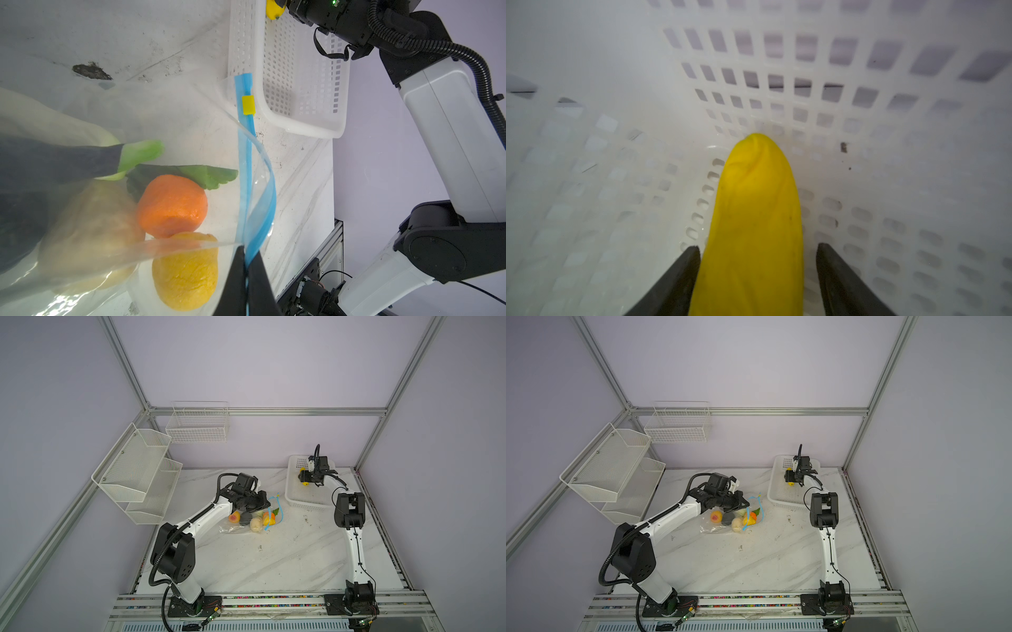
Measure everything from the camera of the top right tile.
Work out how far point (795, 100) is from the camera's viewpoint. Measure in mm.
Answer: The depth at point (795, 100) is 75 millimeters.
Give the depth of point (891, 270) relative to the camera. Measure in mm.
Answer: By my estimate, point (891, 270) is 89 millimeters from the camera.
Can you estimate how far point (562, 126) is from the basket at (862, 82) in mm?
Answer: Measured in 3D, the distance from the basket at (862, 82) to point (562, 126) is 115 millimeters.
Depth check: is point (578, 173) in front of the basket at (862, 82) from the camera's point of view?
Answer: nope
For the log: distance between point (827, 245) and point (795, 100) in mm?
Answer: The Euclidean distance from point (827, 245) to point (795, 100) measures 70 millimeters.
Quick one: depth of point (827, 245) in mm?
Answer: The estimated depth of point (827, 245) from the camera is 90 millimeters.
